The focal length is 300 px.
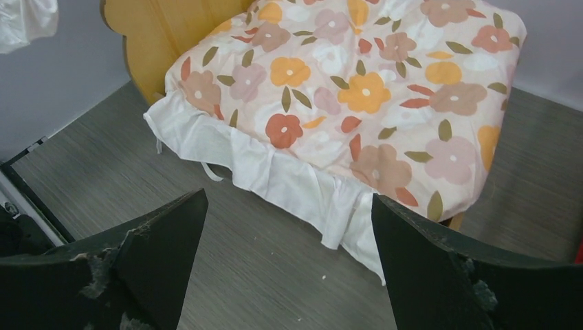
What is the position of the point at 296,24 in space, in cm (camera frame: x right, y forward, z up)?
(0.5, 48.5, 23.2)

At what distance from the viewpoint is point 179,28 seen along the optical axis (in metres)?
0.475

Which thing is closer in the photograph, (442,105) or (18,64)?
(442,105)

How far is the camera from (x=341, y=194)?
35.5cm

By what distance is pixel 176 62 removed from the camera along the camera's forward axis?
1.540 ft

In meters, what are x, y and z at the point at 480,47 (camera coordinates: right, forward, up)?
(0.263, 0.412, 0.166)

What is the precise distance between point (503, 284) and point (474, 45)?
46.3 cm

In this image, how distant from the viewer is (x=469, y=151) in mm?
326

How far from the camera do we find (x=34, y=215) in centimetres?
48.7

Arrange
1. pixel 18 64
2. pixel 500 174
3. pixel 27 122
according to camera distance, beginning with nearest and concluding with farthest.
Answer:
pixel 500 174 < pixel 18 64 < pixel 27 122

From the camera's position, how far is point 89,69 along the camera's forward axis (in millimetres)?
649

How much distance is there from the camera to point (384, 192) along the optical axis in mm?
347

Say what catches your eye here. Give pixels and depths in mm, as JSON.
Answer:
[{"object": "large floral cushion", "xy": [357, 89], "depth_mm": 441}]

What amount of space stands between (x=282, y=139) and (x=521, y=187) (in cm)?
37.7

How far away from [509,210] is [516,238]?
0.142 ft

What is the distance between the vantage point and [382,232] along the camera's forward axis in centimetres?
13.1

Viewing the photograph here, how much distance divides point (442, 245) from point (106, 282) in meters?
0.088

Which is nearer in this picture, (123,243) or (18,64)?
(123,243)
